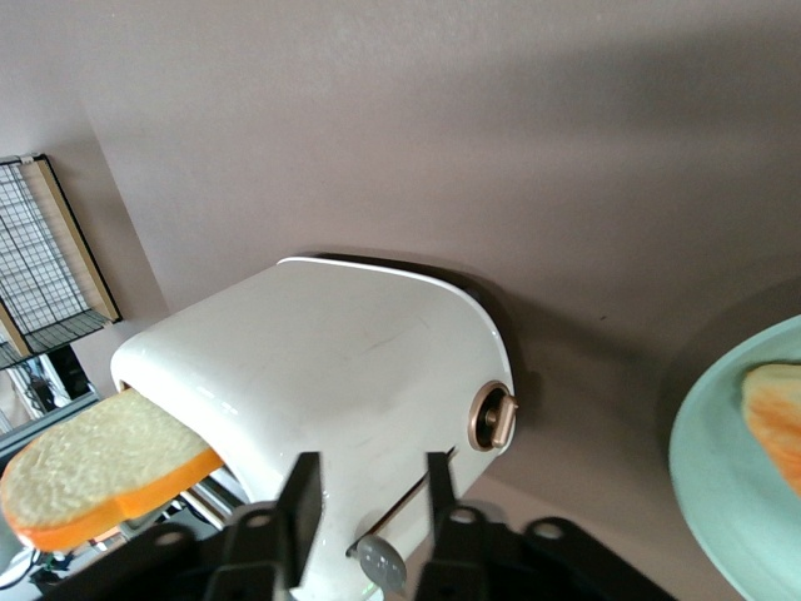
The TCP, moving up or down in the tool frame to center on the toaster button located at (x=381, y=562), needs to go 5.5 centimeters down.
In the photo, the round bronze dial located at (x=491, y=417) is found to the right of the gripper.
The axial distance from the jaws to the toaster button located at (x=381, y=562) is 2.9 centimeters.
Depth-wise, along the approach, the round bronze dial located at (x=491, y=417) lies in front of the fingers by 11.0 centimeters.
